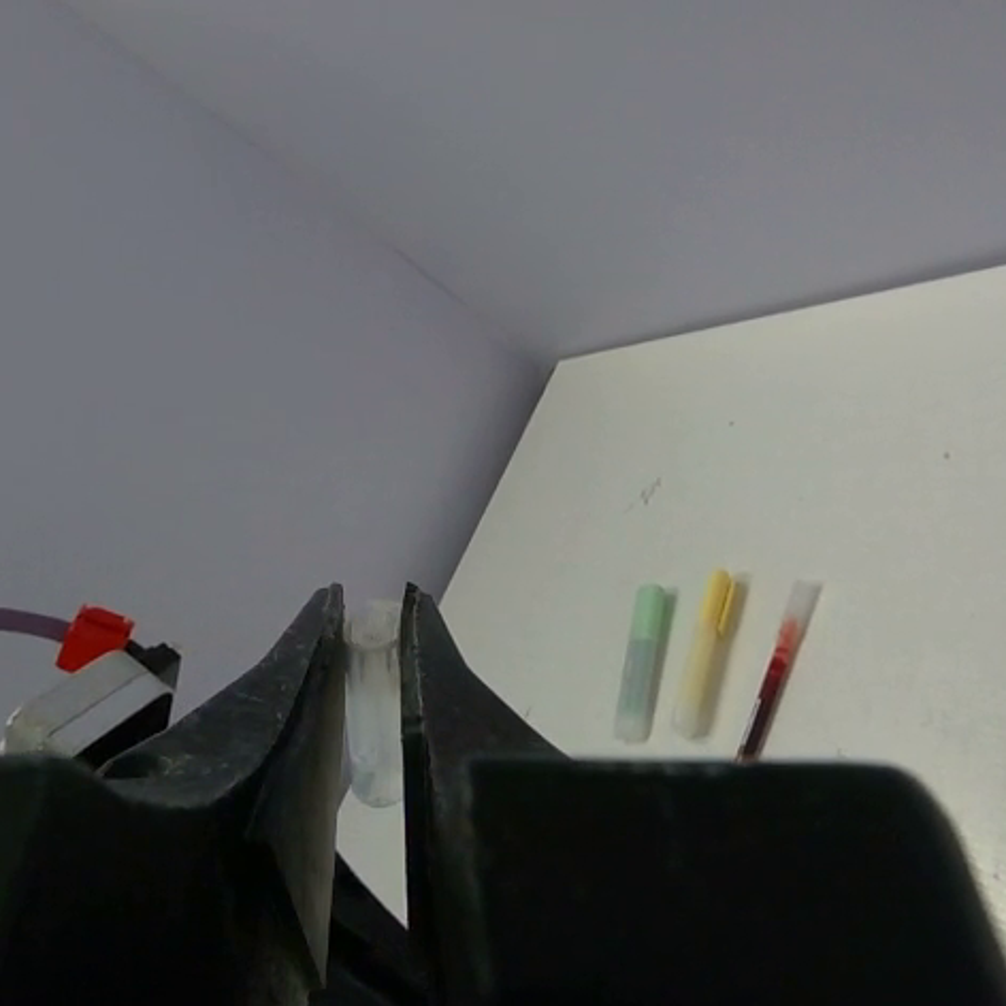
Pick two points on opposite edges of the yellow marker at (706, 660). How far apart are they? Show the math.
Actual size ≈ 11.5 cm
Edge pixels: (688, 737), (727, 573)
Size in the image = √((727 − 688)² + (737 − 573)²) = 169 px
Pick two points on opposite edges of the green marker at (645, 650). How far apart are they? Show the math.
Actual size ≈ 11.7 cm
Edge pixels: (630, 741), (656, 585)
Size in the image = √((656 − 630)² + (741 − 585)²) = 158 px
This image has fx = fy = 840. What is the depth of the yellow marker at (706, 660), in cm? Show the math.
Distance from the camera = focal length × actual size / size in the image = 840 × 11.5 / 169 = 57.2 cm
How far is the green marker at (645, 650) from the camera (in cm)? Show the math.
Distance from the camera = focal length × actual size / size in the image = 840 × 11.7 / 158 = 62.2 cm
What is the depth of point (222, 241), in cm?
85.1
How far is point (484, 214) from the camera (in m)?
0.777
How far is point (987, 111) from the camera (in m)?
0.457
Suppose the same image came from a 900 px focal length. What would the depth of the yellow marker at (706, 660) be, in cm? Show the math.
Distance from the camera = focal length × actual size / size in the image = 900 × 11.5 / 169 = 61.2 cm
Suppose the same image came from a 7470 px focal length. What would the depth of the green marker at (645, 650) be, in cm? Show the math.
Distance from the camera = focal length × actual size / size in the image = 7470 × 11.7 / 158 = 553.2 cm
